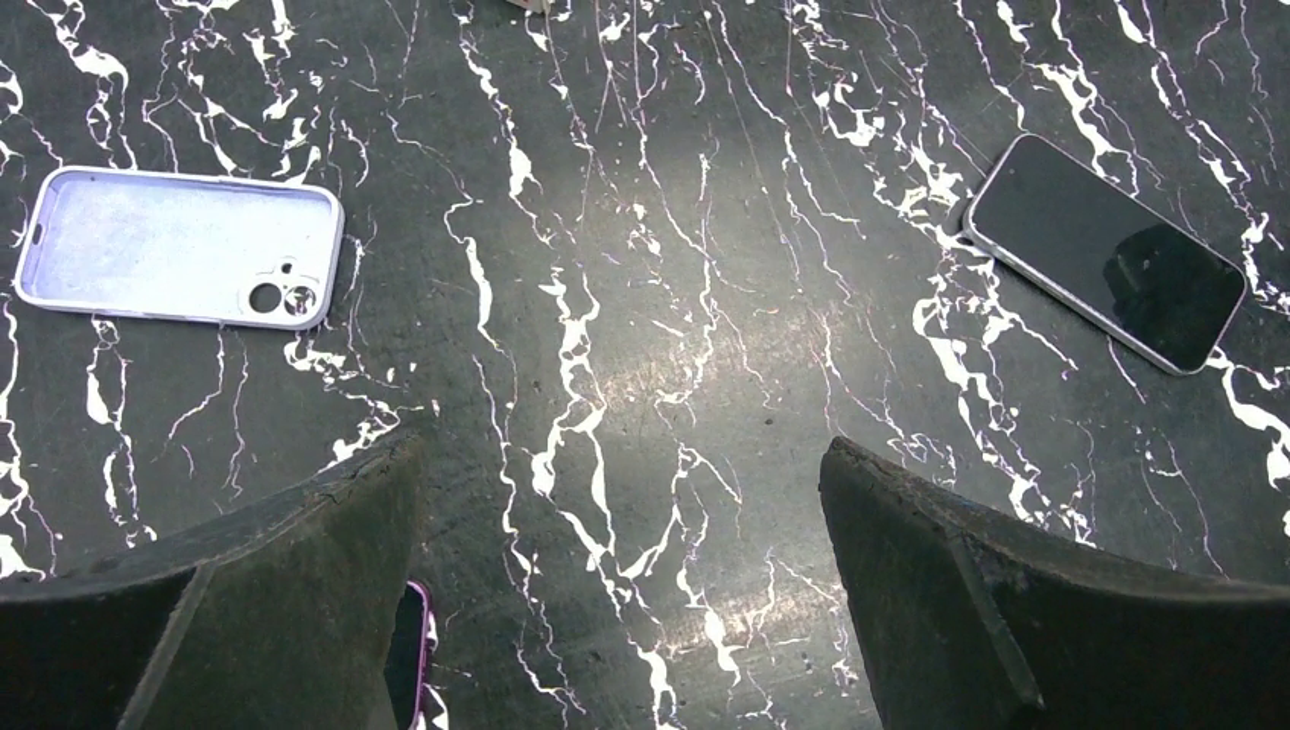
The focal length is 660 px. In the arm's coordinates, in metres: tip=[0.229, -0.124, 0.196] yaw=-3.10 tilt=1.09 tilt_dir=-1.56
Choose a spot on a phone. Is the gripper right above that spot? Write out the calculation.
Phone: at (1082, 239)
Spot straight below the gripper: (609, 483)
Gap right in the picture: about 0.253 m
Gap up in the picture: about 0.128 m
Picture right, in the arm's axes = (cos(yaw), sin(yaw)) = (cos(-3.10), sin(-3.10)) = (-0.999, -0.042)
Picture up, in the arm's axes = (-sin(yaw), cos(yaw)) = (0.042, -0.999)
Move = gap right * picture right + gap up * picture up = 0.253 * (-0.999, -0.042) + 0.128 * (0.042, -0.999) = (-0.247, -0.138) m
Target = tip + move = (0.229, -0.124) + (-0.247, -0.138) = (-0.018, -0.262) m
Distance to move = sqrt((-0.247)^2 + (-0.138)^2) = 0.283 m
Lined up (within 0.02 m)? 0.283 >= 0.02, so no
